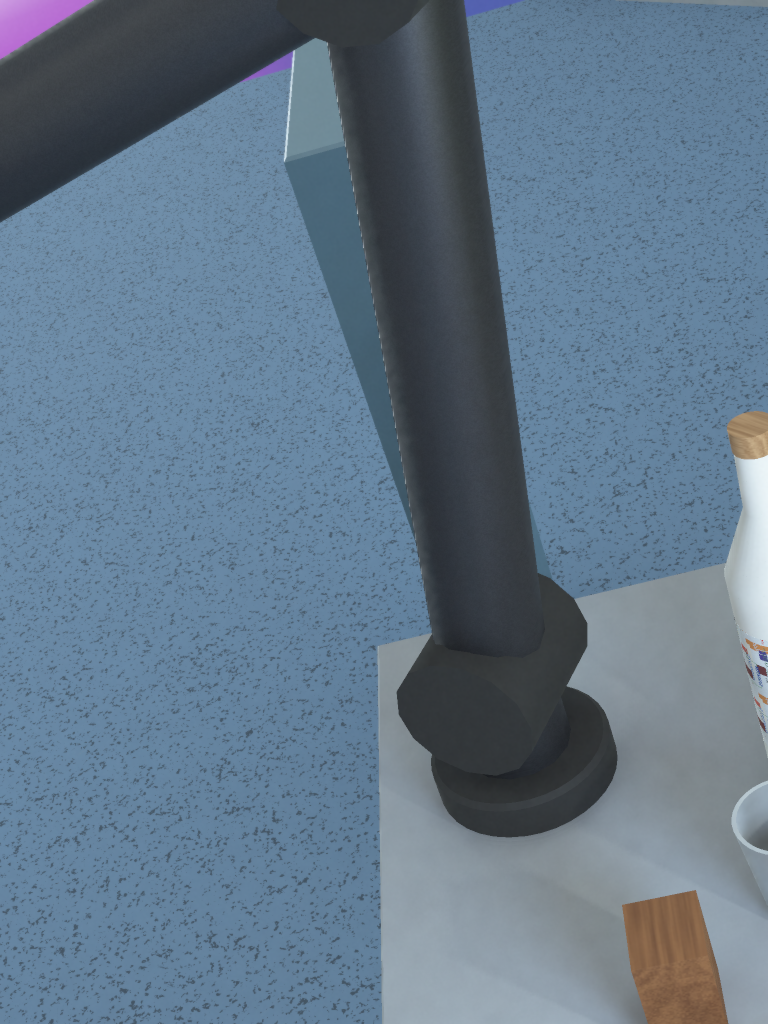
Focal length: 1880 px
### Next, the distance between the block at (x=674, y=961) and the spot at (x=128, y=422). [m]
~3.03 m

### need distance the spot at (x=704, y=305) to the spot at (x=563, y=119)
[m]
~1.12 m

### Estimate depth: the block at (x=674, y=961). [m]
~1.16 m

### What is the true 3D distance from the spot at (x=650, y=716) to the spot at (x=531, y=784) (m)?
~0.13 m

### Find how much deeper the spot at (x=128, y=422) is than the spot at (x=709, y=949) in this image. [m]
~2.87 m

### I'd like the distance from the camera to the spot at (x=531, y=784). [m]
~1.39 m

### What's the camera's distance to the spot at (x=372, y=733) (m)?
~2.98 m

